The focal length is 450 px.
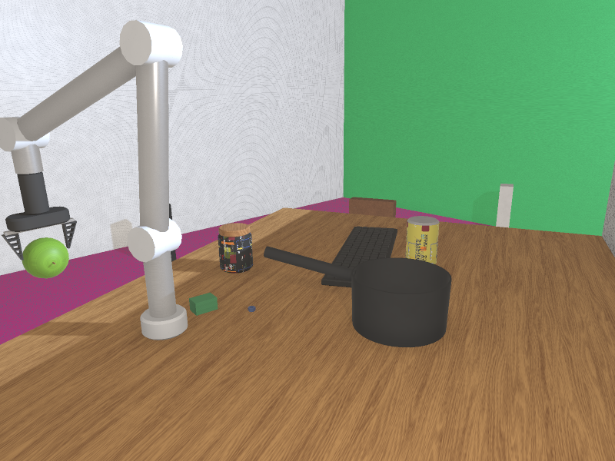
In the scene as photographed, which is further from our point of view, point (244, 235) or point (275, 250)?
point (244, 235)

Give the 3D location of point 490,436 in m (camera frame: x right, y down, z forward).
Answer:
(0.218, 0.246, 0.541)

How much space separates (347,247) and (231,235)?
31.7 centimetres

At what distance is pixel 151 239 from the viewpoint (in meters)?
0.72

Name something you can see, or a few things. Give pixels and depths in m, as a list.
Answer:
- jar (235, 247): 1.040 m
- pot (385, 308): 0.725 m
- block (203, 303): 0.860 m
- can (422, 238): 1.056 m

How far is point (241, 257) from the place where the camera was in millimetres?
1050

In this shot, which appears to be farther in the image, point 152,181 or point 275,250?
point 275,250

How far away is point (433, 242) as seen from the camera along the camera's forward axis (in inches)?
41.82

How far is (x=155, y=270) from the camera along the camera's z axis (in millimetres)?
750

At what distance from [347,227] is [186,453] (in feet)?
3.22

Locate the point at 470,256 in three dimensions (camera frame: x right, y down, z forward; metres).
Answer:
(0.414, 0.065, 1.152)

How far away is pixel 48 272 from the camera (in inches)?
34.46

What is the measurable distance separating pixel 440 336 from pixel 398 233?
61.6cm

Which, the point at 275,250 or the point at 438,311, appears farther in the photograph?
the point at 275,250

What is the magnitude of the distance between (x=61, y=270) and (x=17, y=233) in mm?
106

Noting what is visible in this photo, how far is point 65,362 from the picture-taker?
0.71 meters

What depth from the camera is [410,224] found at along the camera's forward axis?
1066 mm

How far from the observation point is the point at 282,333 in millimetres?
786
